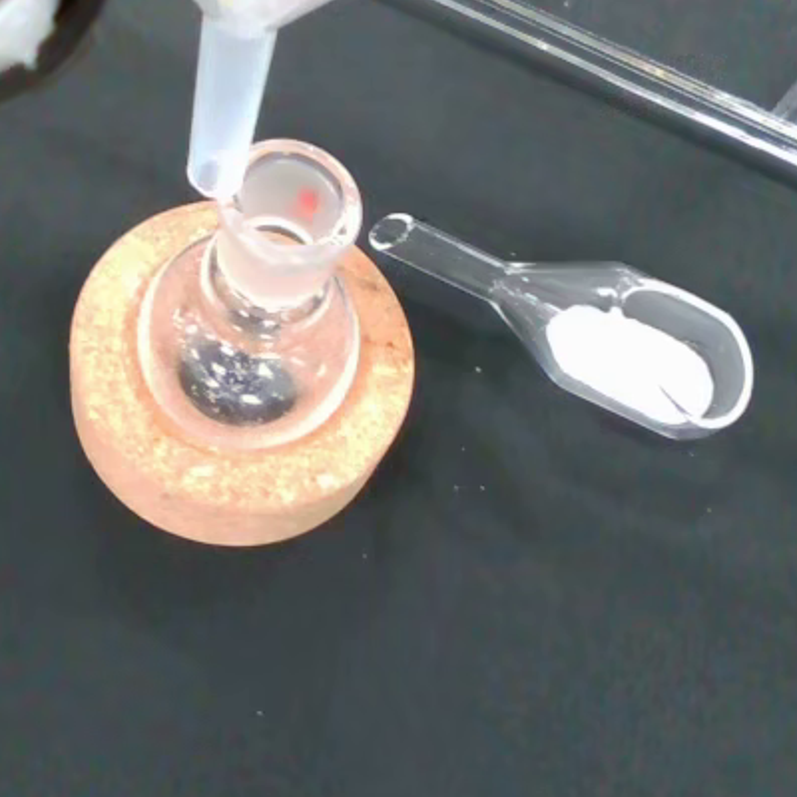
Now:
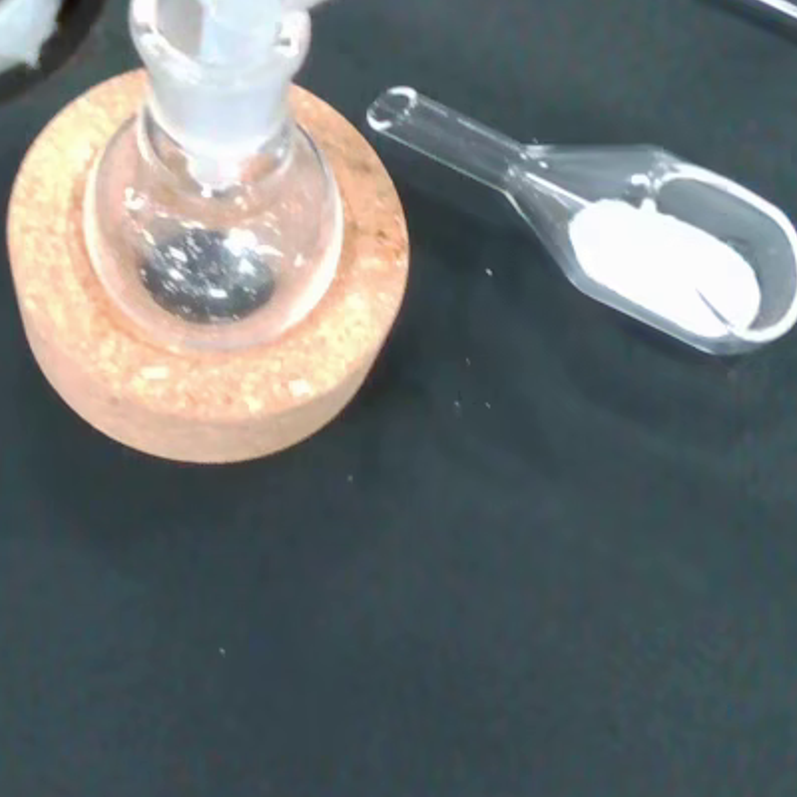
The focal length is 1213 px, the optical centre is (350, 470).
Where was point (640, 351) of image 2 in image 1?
[611, 437]
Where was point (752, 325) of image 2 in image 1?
[706, 414]
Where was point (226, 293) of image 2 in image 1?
[260, 401]
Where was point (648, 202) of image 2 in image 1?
[615, 309]
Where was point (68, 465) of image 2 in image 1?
[119, 551]
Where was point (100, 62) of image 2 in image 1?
[133, 192]
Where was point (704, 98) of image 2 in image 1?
[658, 213]
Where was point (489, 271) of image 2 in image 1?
[478, 369]
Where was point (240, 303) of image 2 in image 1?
[272, 409]
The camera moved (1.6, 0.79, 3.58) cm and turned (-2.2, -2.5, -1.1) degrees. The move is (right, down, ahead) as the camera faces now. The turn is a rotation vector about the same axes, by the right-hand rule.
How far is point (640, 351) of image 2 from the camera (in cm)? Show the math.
Same point in image 1: (611, 437)
Lens distortion: small
Without the rotation = (611, 437) rotated by (2.2, 2.5, 1.1) degrees = (668, 395)
Disparity in y = 395 - 351 = 44 px
Pixels from centre = 395 - 470 = -75 px
Depth = (focal length * move down - pixels from centre * move ahead) / disparity = (1213 * 0.79 - (-75) * 3.58) / 44 = (958.27 - (-268.5)) / 44 = 1226.77 / 44 = 27.9 cm
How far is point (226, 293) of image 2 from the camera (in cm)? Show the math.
Same point in image 1: (260, 401)
Lens distortion: small
Without the rotation = (260, 401) rotated by (2.2, 2.5, 1.1) degrees = (315, 353)
Disparity in x = 315 - 226 = 89 px
Pixels from centre = 315 - 350 = -35 px
Depth = (focal length * move right - pixels from centre * move ahead) / disparity = (1213 * 1.6 - (-35) * 3.58) / 89 = (1940.8 - (-125.3)) / 89 = 2066.1 / 89 = 23.2 cm
